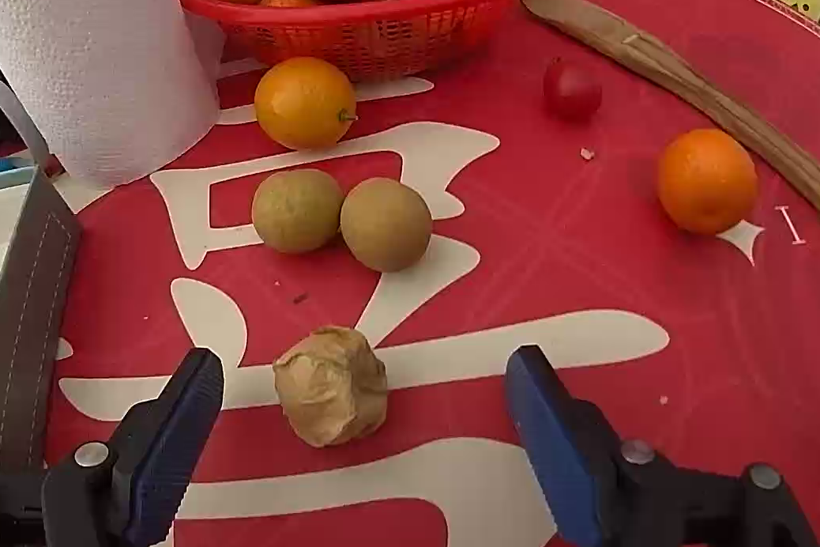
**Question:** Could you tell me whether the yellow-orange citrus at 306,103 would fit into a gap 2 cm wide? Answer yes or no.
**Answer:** No.

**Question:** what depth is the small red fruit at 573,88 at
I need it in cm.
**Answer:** 16.5 cm.

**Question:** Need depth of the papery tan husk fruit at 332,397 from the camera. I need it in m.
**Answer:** 0.100 m.

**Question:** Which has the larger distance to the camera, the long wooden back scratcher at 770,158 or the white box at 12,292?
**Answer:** The long wooden back scratcher.

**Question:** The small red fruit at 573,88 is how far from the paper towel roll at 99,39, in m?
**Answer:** 0.170 m.

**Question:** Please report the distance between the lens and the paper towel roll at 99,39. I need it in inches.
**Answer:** 5.3 in.

